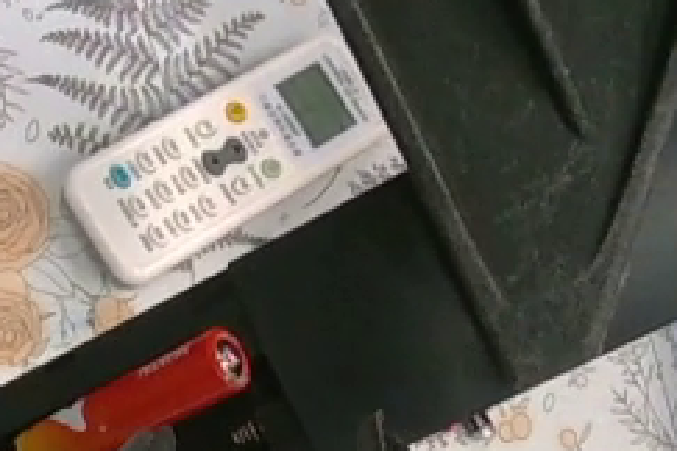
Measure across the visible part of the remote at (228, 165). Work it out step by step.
Actual size ≈ 4.8 cm
Endpoints: (194, 105), (257, 216)
Size in pixels = √((257 - 194)² + (216 - 105)²) = 128 px
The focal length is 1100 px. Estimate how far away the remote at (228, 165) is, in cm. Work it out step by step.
Distance from the camera = focal length · actual size / size in pixels = 1100 · 4.8 / 128 = 41.2 cm
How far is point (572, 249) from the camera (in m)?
0.15
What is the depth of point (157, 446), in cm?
13.5
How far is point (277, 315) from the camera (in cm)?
16.7
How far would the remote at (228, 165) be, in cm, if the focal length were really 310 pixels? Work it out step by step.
Distance from the camera = focal length · actual size / size in pixels = 310 · 4.8 / 128 = 11.6 cm
